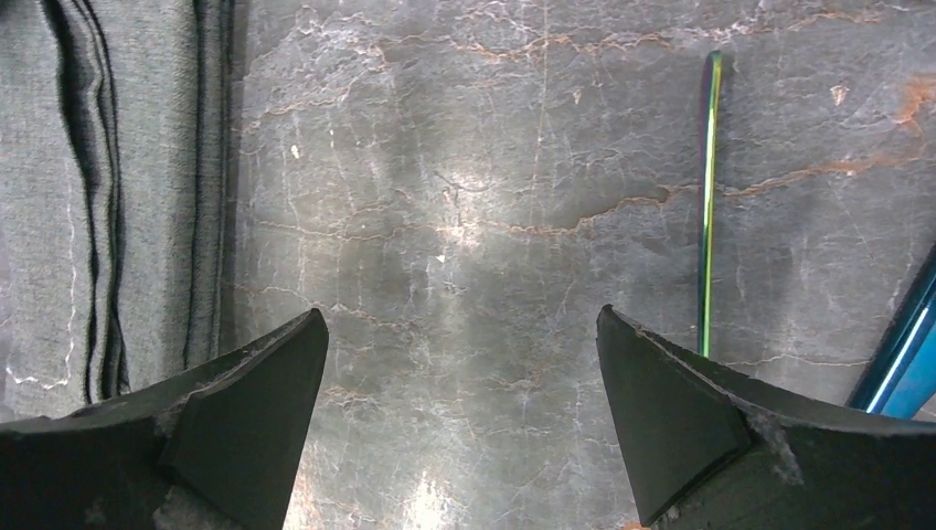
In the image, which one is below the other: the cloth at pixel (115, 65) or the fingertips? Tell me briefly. In the image, the fingertips are below the cloth at pixel (115, 65).
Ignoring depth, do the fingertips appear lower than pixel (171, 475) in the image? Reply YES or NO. NO.
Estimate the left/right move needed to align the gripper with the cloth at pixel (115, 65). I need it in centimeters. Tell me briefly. 16.6cm left or so.
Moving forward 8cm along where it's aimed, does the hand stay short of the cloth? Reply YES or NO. YES
